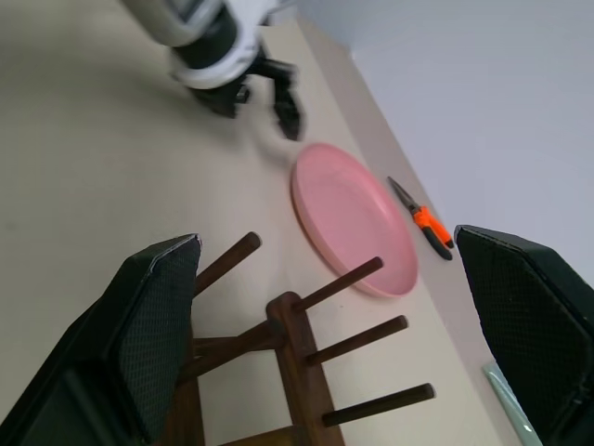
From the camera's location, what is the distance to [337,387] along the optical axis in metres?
0.277

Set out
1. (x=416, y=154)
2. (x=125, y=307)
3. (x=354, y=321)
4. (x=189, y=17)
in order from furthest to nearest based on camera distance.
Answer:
(x=416, y=154)
(x=354, y=321)
(x=189, y=17)
(x=125, y=307)

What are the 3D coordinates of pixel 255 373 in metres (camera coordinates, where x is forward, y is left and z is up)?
(0.237, 0.024, -0.098)

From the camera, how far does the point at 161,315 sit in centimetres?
7.4

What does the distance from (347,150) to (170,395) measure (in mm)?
489

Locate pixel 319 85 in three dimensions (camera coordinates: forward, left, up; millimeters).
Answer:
(609, -46, 229)

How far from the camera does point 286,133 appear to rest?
0.345 m

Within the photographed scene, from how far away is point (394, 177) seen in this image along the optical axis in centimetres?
60.8

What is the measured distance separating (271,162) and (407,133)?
411mm

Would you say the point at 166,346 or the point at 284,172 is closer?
the point at 166,346

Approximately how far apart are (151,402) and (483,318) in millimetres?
76

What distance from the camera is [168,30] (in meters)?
0.217

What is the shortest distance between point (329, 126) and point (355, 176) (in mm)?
91

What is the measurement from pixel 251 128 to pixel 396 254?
23.4cm

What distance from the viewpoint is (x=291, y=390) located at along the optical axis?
0.241 meters

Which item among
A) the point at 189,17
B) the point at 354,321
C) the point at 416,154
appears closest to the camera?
the point at 189,17

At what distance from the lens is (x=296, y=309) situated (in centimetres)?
26.6

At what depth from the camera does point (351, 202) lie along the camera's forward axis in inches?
17.86

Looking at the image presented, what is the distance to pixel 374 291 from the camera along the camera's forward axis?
0.370 metres

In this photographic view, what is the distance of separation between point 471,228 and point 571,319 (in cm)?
3.9

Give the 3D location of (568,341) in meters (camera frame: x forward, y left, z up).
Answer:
(0.062, -0.047, -0.020)

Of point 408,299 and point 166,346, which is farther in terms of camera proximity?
point 408,299

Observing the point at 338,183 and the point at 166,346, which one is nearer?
the point at 166,346
